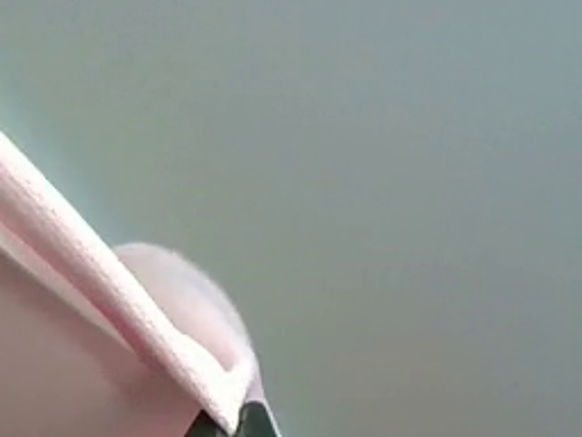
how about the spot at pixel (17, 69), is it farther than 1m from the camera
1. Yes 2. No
2

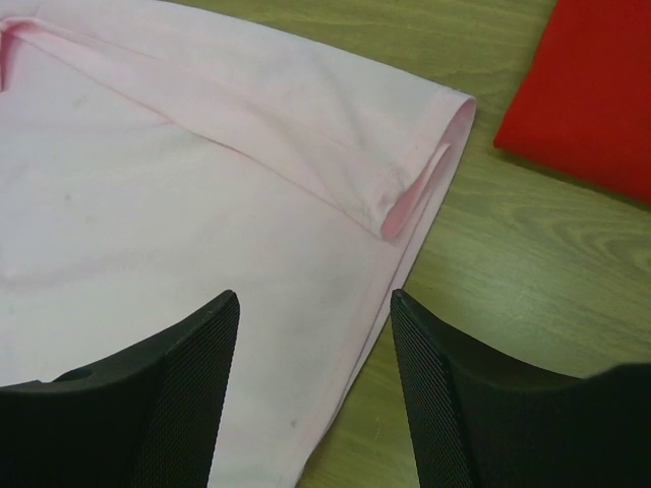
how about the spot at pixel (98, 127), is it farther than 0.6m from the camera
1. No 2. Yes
1

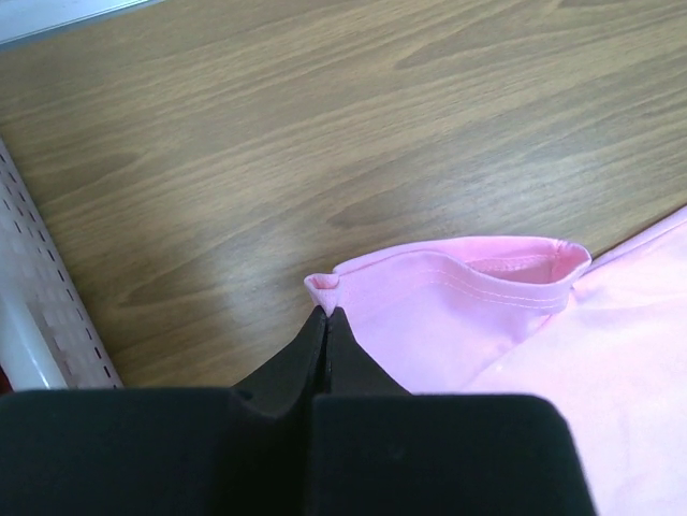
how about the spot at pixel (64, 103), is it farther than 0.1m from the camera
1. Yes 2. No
1

